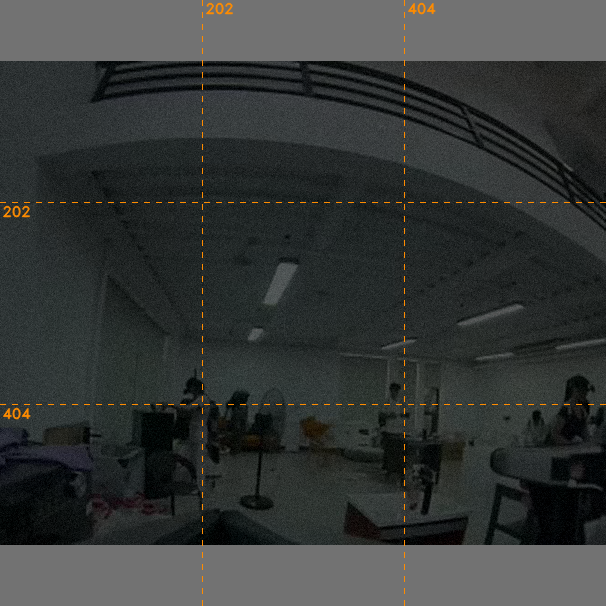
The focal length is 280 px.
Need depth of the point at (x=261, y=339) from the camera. Roughly 502 cm
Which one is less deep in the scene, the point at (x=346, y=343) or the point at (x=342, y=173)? The point at (x=342, y=173)
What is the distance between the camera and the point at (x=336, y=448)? Roughly 463 cm
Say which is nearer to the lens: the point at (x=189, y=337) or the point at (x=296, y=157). The point at (x=296, y=157)
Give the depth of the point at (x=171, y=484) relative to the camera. Roughly 205 cm
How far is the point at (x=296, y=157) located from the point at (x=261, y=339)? Roughly 373 cm
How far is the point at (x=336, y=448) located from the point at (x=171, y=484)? Roughly 331 cm
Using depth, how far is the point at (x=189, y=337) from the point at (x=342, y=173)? Roughly 402 cm
